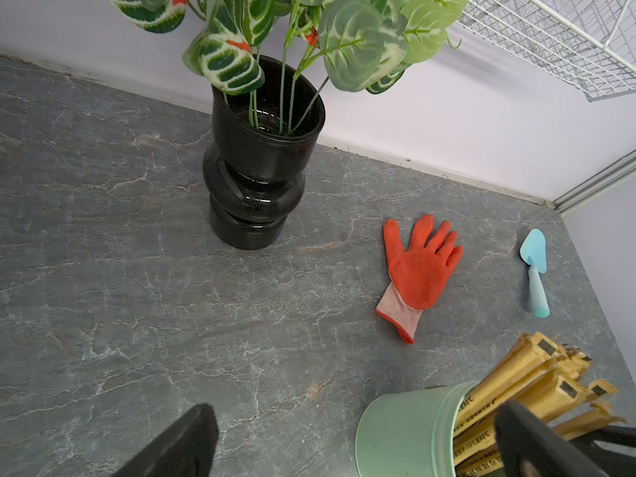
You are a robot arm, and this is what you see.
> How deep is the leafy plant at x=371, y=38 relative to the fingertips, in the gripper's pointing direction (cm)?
16.1
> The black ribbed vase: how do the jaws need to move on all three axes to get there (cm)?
8.1 left; 4.4 up; 18.8 forward
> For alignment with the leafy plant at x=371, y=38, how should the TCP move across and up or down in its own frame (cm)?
1.3 right; 12.0 up
